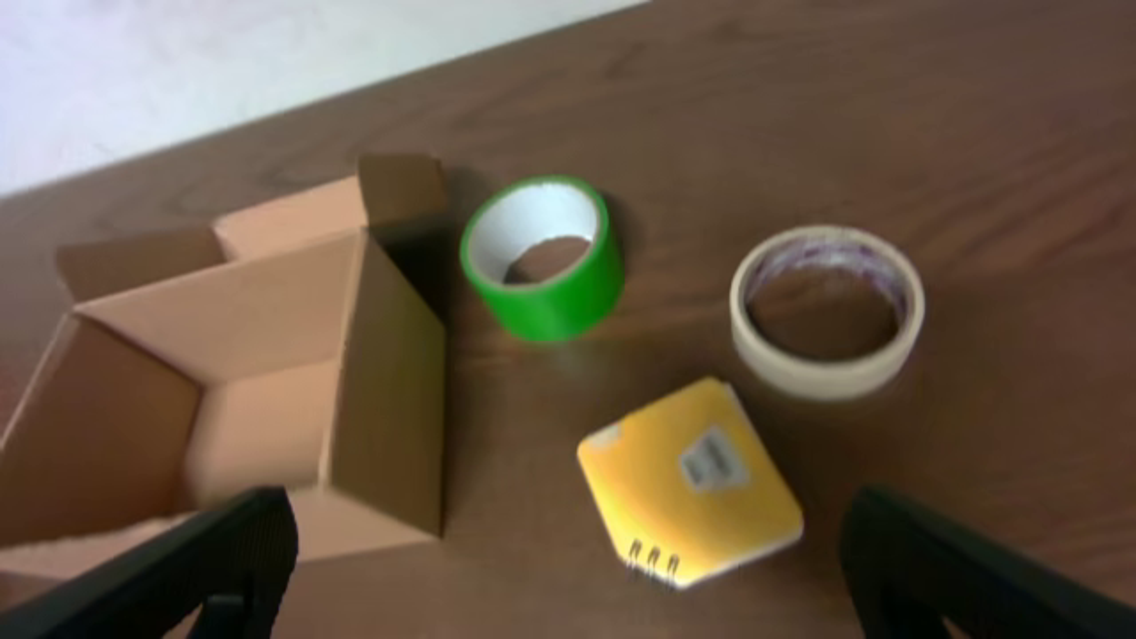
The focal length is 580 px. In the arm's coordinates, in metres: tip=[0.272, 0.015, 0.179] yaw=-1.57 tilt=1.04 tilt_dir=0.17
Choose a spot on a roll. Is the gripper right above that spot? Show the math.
Roll: at (810, 247)
Spot straight below the gripper: (684, 633)
Gap right in the picture ≈ 0.088 m
Gap up in the picture ≈ 0.182 m
Picture right, in the arm's axes = (cos(yaw), sin(yaw)) = (cos(-1.57), sin(-1.57)) = (0.001, -1.000)
Picture up, in the arm's axes = (-sin(yaw), cos(yaw)) = (1.000, 0.001)
Move = gap right · picture right + gap up · picture up = 0.088 · (0.001, -1.000) + 0.182 · (1.000, 0.001) = (0.182, -0.088) m
Goal = tip + move = (0.272, 0.015) + (0.182, -0.088) = (0.454, -0.073) m
Distance to move = √(0.182² + (-0.088)²) = 0.202 m
Lined up (within 0.02 m)? 0.202 ≥ 0.02, so no
